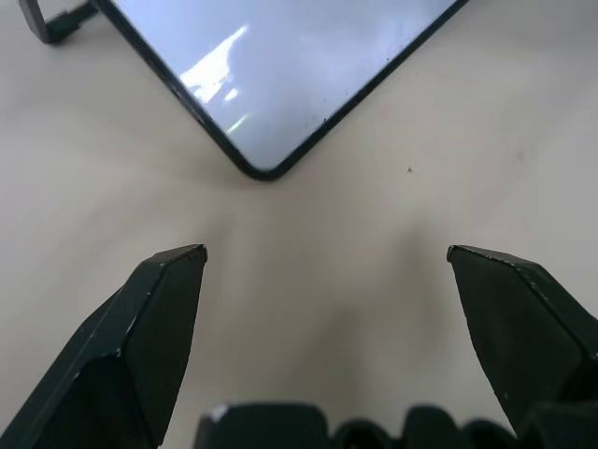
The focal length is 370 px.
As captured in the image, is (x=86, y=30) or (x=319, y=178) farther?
(x=86, y=30)

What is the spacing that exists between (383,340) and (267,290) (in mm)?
42

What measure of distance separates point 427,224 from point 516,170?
0.048 m

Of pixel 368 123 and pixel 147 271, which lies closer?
pixel 147 271

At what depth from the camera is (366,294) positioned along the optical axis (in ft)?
0.408

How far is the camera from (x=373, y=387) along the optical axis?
4.27 inches

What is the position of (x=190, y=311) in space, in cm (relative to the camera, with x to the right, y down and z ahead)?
(-2.6, 2.1, 8.8)

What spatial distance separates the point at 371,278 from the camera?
127 mm

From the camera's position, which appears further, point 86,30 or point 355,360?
point 86,30

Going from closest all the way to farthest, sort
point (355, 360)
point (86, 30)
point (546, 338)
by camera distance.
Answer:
1. point (546, 338)
2. point (355, 360)
3. point (86, 30)

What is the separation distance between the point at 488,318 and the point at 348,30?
0.134 metres

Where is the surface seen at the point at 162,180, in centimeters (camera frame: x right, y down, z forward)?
(-5.7, -1.9, 15.4)

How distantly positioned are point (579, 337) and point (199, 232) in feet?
0.391

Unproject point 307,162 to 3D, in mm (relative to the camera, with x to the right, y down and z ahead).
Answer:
(4, -27, 154)

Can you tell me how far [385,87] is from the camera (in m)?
0.168

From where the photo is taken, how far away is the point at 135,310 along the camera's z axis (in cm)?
6.4

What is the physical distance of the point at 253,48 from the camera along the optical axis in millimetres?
148

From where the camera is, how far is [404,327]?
0.375ft

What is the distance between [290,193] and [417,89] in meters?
0.078

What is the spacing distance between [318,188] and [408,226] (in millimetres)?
38

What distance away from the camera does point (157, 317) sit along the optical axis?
0.069 metres

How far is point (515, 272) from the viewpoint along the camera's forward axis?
7.5 centimetres

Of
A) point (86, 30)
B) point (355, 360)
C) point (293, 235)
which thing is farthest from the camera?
point (86, 30)
